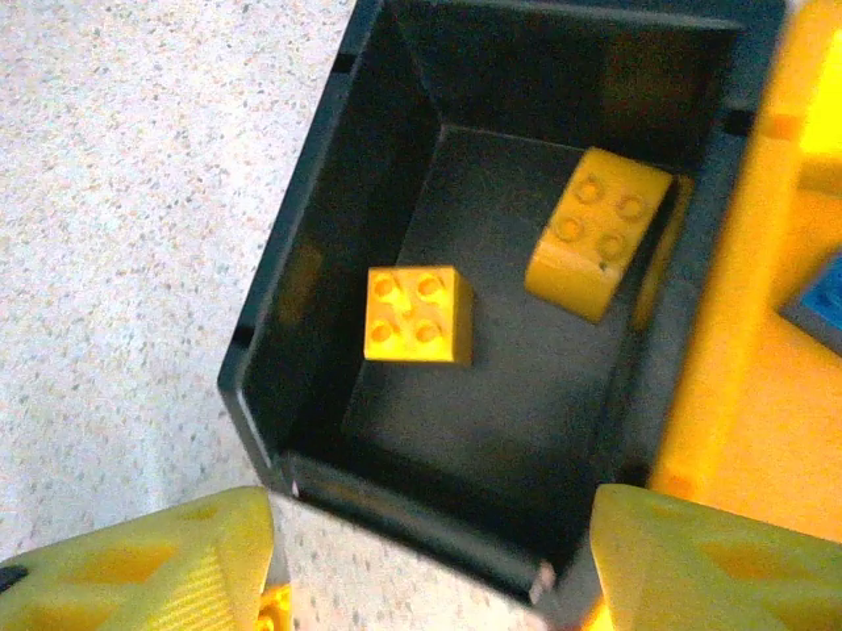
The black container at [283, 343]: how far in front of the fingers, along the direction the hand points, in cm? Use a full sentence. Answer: Along where the gripper points, the separation between its tips and the black container at [283, 343] is 7.6 cm.
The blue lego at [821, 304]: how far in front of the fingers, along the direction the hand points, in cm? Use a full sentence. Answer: Along where the gripper points, the separation between its tips and the blue lego at [821, 304] is 8.1 cm.
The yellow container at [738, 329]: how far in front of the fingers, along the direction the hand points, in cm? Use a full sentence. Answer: Along where the gripper points, the separation between its tips and the yellow container at [738, 329] is 3.6 cm.
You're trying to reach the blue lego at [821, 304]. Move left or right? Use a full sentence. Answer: To bring the tool in line with the blue lego at [821, 304], nudge it right.
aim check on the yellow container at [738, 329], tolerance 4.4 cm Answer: No
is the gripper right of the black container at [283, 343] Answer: Yes
